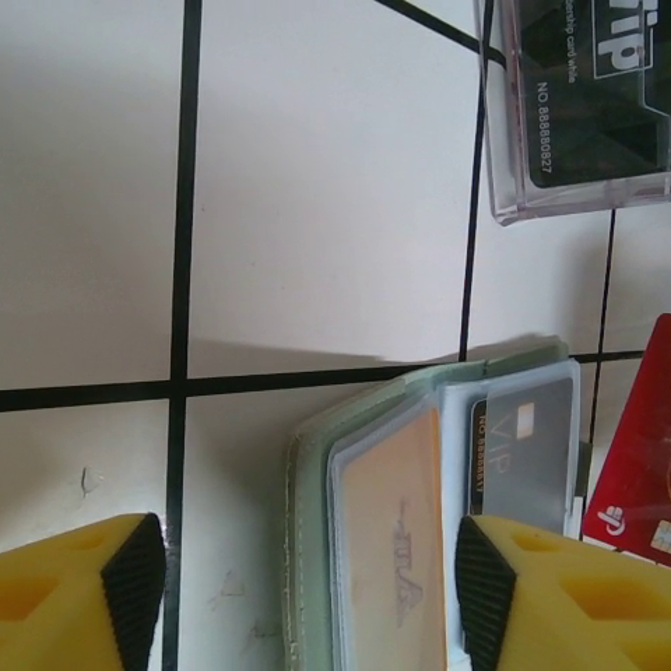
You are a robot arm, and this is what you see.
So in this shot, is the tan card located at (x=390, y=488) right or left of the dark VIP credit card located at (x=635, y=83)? left
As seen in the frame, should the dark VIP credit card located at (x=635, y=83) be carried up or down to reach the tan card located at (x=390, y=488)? down
